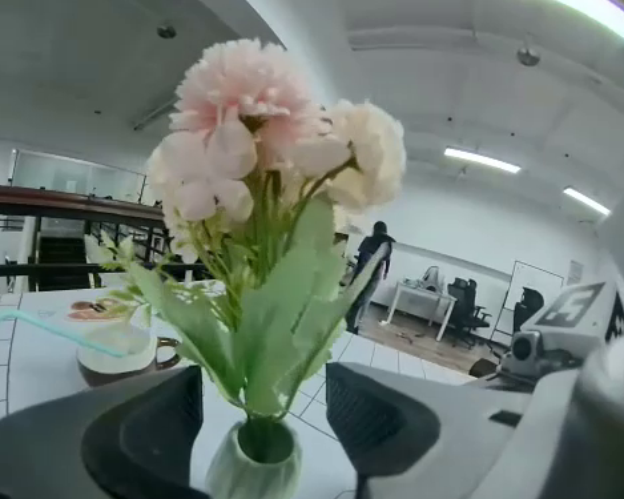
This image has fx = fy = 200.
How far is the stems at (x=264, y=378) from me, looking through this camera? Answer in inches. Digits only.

2.7

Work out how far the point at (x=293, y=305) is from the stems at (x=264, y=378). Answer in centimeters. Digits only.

3.3

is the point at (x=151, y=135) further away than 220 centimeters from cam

yes

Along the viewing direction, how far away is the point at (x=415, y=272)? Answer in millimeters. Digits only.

4205

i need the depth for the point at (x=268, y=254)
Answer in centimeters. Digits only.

7.7

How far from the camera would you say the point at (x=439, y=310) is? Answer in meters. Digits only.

3.873

